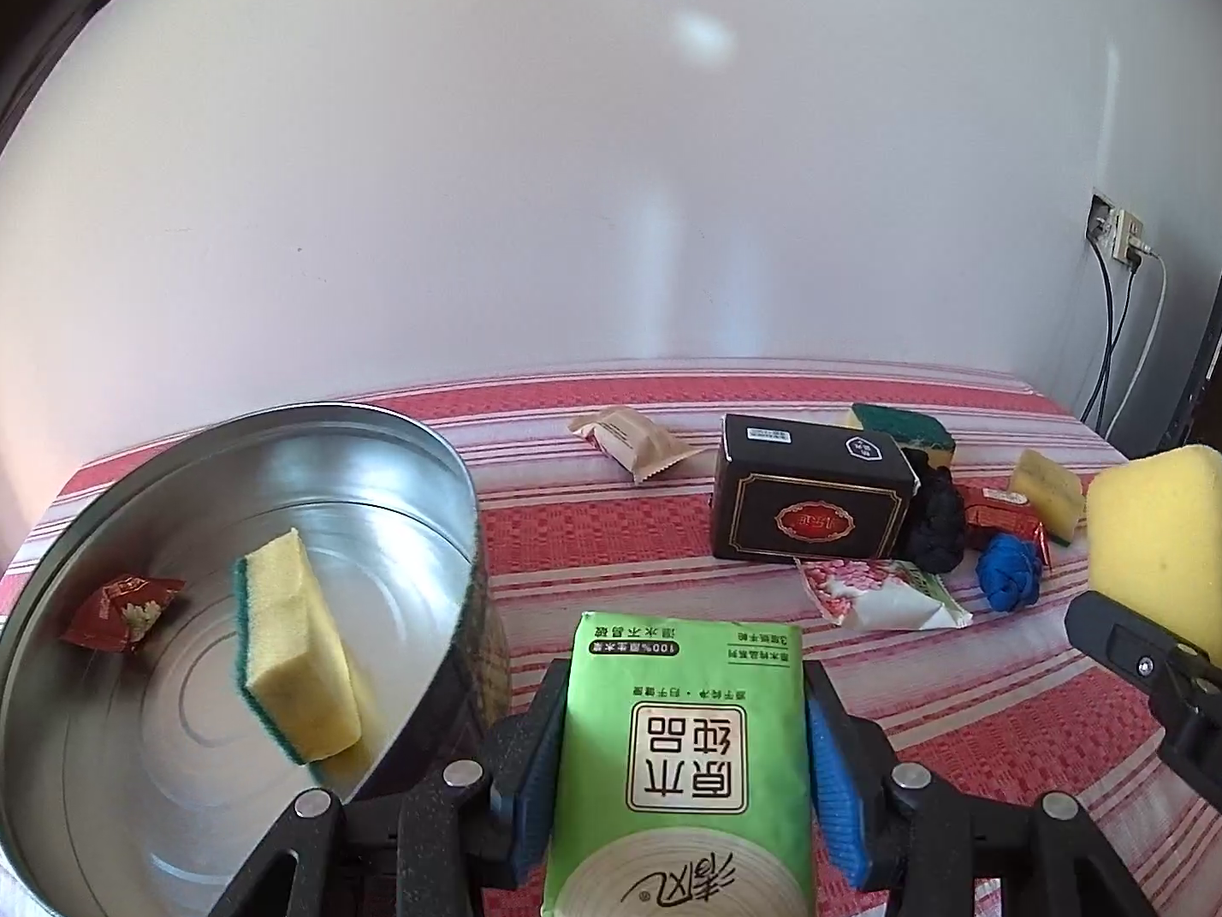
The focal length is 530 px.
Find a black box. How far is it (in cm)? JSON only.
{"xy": [797, 490], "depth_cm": 23.1}
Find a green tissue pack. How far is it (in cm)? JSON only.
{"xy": [684, 771], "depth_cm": 9.3}
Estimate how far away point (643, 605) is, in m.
0.251
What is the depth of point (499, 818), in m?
0.070
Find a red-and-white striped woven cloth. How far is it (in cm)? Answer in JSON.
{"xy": [993, 702], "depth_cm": 21.2}
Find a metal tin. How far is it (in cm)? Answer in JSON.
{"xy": [375, 497], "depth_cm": 25.4}
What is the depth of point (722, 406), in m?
0.418
